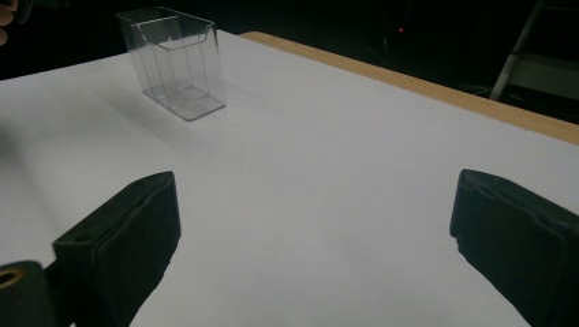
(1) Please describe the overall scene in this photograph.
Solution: A white tabletop fills most of the view, with a transparent open container standing towards the upper left. Two dark gripper fingers extend into the frame from the lower left and lower right. A light wooden edge runs along the far right side of the table, and the background beyond it is very dark.
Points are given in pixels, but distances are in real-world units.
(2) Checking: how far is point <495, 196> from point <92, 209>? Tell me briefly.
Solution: Estimated: 27.7 centimeters.
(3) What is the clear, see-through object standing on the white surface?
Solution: It is an open-topped transparent plastic container.
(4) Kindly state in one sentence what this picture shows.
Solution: The picture shows a pair of dark gripper fingers above a white table on which a clear plastic container stands.
